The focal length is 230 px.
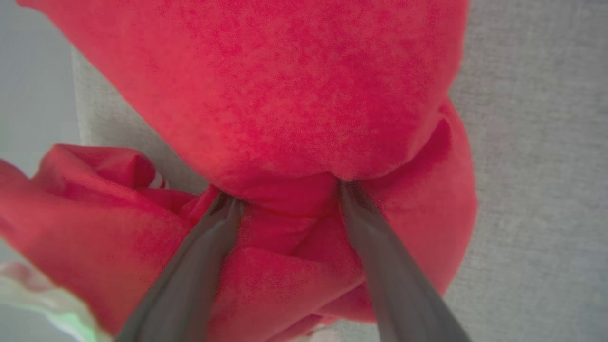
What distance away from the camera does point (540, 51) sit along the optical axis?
0.073m

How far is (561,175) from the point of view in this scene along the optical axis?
0.263 ft

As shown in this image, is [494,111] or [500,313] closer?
[494,111]

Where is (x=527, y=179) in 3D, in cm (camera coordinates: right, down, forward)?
(8.4, 0.6, 8.3)

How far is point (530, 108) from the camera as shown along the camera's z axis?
0.077 m

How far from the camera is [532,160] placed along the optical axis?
0.266 feet

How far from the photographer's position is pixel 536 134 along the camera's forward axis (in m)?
0.079

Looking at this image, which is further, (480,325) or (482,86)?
(480,325)

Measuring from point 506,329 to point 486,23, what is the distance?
0.132 meters

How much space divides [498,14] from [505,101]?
0.095 feet

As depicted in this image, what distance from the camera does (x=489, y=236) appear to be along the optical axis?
9.1 cm

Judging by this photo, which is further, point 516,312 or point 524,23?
point 516,312

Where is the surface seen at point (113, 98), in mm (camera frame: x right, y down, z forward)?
(-103, -35, 123)

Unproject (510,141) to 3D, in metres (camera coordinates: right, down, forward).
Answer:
(0.075, -0.008, 0.081)

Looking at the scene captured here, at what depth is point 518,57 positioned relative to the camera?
7.4 centimetres

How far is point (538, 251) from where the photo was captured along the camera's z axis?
0.089 meters

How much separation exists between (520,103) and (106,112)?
193mm

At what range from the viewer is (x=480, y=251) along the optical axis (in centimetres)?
9.4

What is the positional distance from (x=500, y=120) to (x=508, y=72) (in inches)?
0.63

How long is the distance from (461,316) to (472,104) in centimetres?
9.6

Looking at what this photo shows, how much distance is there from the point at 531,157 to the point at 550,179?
0.012m
